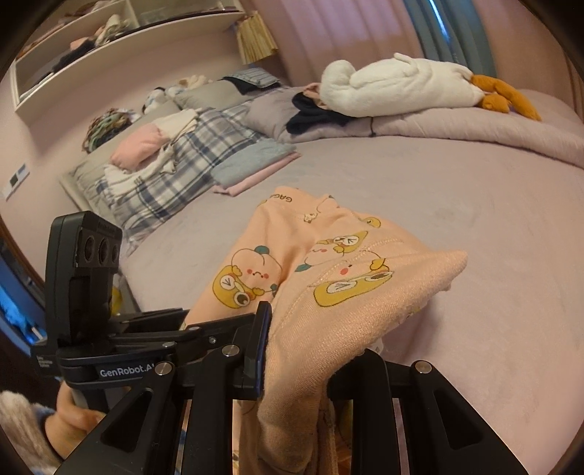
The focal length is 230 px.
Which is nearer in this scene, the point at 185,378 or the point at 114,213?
the point at 185,378

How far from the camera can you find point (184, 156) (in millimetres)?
701

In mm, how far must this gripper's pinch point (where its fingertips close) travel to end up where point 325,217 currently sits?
83

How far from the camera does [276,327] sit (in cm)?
9.6

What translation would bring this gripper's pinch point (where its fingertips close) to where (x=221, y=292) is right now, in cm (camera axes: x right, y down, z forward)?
(-5.3, -0.7, 2.7)

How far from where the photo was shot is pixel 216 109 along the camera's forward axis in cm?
84.9

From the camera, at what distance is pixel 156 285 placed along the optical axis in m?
0.389

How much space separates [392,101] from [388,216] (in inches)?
15.86

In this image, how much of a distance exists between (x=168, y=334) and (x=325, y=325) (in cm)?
9.0

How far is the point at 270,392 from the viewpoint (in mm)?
70

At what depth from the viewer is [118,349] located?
0.086m

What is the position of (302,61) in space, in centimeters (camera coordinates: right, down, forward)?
(6.6, -126.7, 110.7)

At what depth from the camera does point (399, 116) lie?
50.2 cm

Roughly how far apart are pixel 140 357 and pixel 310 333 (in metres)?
0.082

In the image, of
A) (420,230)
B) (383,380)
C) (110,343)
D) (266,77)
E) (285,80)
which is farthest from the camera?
(285,80)

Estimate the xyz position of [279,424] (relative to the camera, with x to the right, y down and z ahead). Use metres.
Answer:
(-0.005, 0.066, 0.068)

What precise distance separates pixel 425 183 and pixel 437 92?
1.173ft

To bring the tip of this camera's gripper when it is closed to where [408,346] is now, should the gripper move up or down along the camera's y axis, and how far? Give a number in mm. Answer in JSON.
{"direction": "down", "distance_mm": 45}

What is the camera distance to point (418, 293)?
72 mm

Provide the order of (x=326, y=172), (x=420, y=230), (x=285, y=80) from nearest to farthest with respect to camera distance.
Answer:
1. (x=420, y=230)
2. (x=326, y=172)
3. (x=285, y=80)

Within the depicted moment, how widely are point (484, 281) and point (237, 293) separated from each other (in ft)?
0.787

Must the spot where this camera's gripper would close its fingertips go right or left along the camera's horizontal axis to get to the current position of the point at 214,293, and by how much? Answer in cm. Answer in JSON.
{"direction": "left", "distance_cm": 5.8}

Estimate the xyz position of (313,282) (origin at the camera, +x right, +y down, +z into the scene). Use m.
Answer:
(0.011, 0.016, 0.115)

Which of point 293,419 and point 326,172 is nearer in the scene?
point 293,419

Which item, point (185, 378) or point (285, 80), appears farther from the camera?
point (285, 80)

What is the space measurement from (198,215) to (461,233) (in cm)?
60.5

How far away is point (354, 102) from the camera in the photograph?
0.514m
